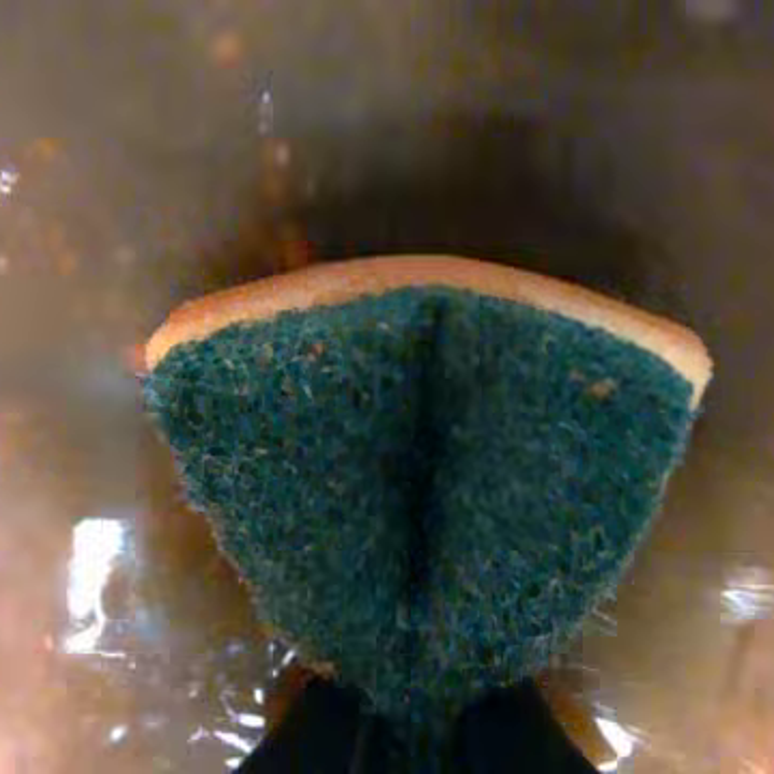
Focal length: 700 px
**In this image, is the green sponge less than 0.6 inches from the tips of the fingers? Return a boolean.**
False

